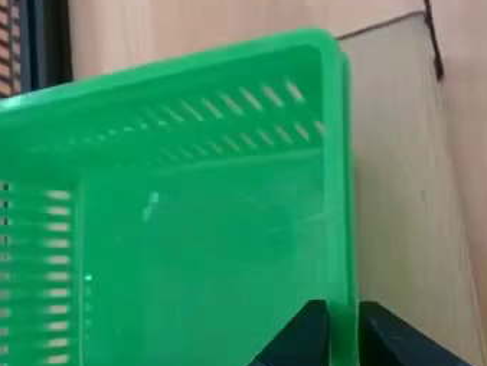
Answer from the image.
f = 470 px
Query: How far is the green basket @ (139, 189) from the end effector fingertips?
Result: 13.4 centimetres.
